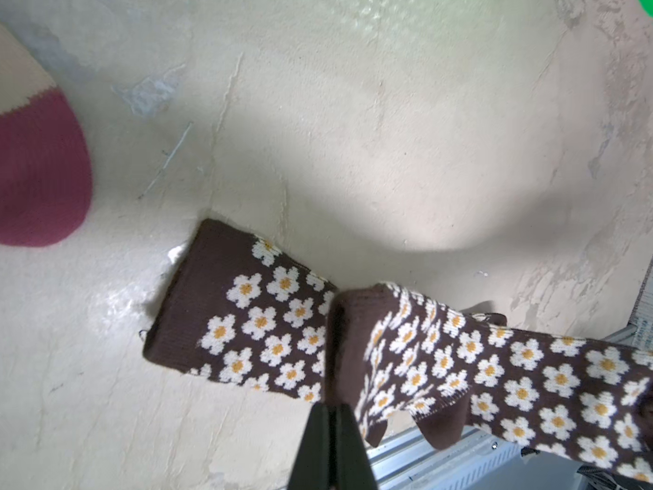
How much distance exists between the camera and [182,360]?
6.64 inches

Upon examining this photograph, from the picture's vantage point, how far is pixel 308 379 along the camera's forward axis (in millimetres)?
212

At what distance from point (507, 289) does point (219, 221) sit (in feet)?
0.909

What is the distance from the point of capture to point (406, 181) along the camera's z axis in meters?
0.207

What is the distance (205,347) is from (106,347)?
4.3cm

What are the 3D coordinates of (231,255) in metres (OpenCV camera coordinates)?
(-0.049, 0.005, 0.164)

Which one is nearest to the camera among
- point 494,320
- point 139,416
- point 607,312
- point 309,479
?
point 309,479

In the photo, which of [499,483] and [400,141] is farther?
[499,483]

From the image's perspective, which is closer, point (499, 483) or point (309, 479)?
point (309, 479)

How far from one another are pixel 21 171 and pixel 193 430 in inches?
5.78

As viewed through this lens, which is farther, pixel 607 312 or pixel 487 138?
pixel 607 312

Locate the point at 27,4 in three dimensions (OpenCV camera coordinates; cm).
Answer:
(-10.1, -7.6, 11.1)

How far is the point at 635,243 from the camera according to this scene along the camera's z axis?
442 millimetres

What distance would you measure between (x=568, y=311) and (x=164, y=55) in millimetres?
478

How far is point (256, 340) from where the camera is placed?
185 mm

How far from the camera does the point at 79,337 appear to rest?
0.483 ft

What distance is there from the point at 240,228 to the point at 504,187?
0.714ft

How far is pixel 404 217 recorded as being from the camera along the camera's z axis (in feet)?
0.705

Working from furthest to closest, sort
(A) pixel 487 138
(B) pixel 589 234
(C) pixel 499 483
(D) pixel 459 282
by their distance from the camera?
(C) pixel 499 483 > (B) pixel 589 234 > (D) pixel 459 282 > (A) pixel 487 138

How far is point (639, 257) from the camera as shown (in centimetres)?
46.5

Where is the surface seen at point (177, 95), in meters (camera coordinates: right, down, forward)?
(-0.063, -0.060, 0.138)

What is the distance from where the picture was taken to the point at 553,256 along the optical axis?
328 millimetres

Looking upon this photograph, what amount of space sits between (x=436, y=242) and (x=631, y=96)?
29.5 cm
